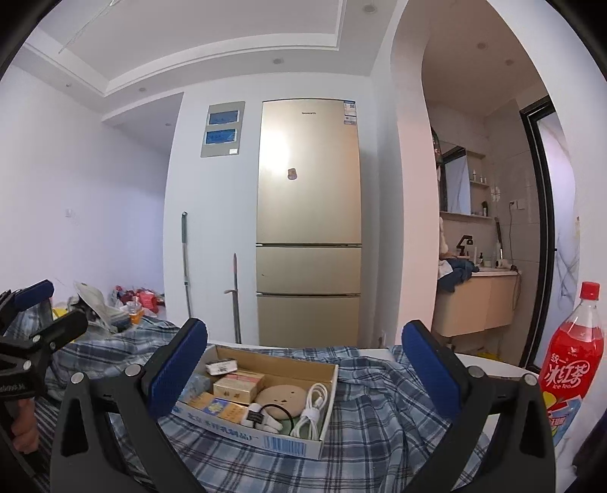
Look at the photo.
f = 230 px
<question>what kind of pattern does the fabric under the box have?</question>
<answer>It has a plaid pattern of crossing light and dark lines.</answer>
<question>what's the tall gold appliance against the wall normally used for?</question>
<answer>Keeping food cold</answer>
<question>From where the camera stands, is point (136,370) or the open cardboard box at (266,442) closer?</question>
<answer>point (136,370)</answer>
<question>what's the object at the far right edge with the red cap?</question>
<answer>It's a plastic drink bottle with a red label.</answer>
